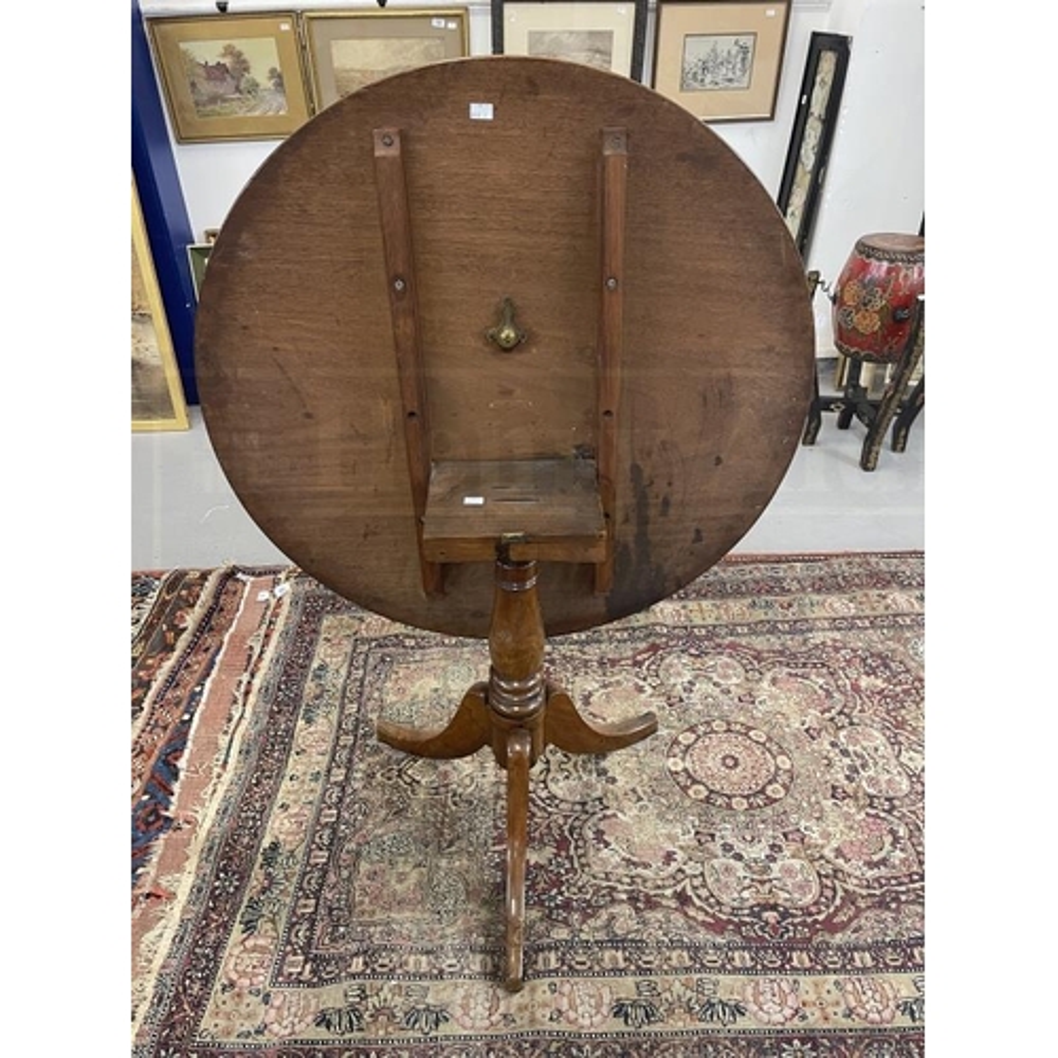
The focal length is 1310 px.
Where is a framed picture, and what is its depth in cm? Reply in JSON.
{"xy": [151, 341], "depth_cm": 320.7}
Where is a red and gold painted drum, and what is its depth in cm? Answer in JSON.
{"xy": [879, 297], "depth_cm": 301.4}
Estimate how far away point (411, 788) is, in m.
2.333
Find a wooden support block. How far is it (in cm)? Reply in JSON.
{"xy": [515, 511], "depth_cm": 183.0}
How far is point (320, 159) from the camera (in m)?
1.725
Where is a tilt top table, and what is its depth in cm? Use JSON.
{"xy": [508, 375], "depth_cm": 185.2}
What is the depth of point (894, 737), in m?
2.412
